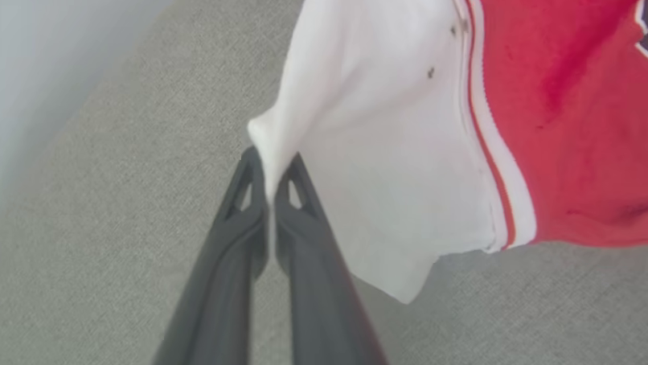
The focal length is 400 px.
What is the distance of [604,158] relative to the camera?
18.6 centimetres

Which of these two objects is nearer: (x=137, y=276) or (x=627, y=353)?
(x=627, y=353)

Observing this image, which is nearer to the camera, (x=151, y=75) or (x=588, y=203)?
(x=588, y=203)

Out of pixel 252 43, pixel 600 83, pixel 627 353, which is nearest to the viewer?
pixel 600 83

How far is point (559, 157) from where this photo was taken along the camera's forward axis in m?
0.188

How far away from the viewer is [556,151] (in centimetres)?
18.8

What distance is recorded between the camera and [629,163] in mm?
184

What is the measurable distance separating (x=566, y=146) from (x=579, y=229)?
0.127 feet

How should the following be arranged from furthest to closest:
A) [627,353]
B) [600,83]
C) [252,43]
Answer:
[252,43], [627,353], [600,83]

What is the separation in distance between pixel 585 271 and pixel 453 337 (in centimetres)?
7.9

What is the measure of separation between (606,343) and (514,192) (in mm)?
108

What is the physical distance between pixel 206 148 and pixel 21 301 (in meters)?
0.209

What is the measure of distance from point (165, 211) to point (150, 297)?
6.1 cm

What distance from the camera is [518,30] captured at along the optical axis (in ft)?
0.615

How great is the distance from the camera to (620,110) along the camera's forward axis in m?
0.186

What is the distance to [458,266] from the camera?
0.239 meters

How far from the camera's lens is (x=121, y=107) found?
313 millimetres

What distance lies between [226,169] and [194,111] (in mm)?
55

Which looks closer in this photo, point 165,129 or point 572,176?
point 572,176

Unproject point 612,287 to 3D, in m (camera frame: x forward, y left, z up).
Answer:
(0.226, -0.153, -0.055)

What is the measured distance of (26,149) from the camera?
1.580 feet

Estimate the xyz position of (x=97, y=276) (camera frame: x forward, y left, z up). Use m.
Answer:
(0.296, 0.172, -0.072)

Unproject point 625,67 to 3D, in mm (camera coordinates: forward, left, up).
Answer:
(186, -140, 54)
